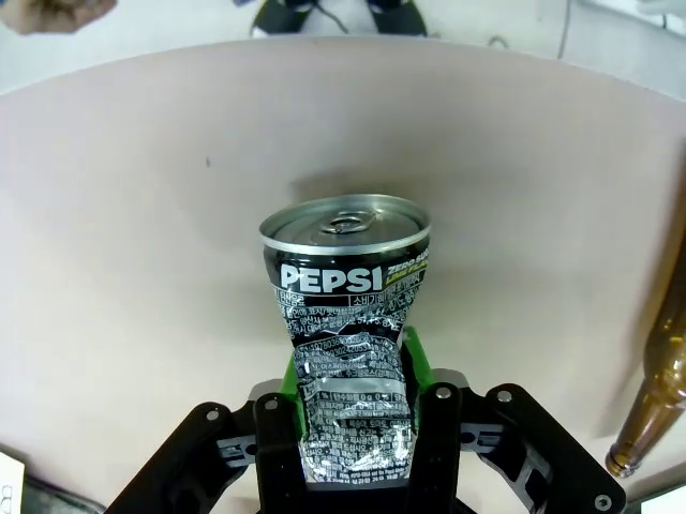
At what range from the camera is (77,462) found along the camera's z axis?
0.788 ft

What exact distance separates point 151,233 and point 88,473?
24.4 cm

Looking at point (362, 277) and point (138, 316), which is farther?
point (138, 316)

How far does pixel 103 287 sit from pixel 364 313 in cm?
13.0

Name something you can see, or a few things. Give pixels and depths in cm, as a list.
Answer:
- dented black metal can (345, 322): 11.8 cm

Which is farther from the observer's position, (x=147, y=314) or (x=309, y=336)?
(x=147, y=314)

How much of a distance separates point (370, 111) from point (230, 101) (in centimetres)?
4.9

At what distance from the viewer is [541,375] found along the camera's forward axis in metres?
0.170

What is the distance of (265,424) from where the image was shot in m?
0.097

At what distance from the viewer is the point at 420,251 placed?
0.115 metres

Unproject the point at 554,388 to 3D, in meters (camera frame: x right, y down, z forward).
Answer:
(0.112, 0.062, 0.173)

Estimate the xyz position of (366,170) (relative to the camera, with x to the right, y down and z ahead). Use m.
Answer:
(0.011, -0.034, 0.136)

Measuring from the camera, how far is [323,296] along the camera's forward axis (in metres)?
0.115

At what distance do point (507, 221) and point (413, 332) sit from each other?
0.057m

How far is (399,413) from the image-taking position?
117mm

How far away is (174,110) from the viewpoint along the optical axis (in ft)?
0.427

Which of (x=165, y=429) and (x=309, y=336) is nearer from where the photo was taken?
(x=309, y=336)

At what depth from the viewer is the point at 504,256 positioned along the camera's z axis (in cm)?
14.7
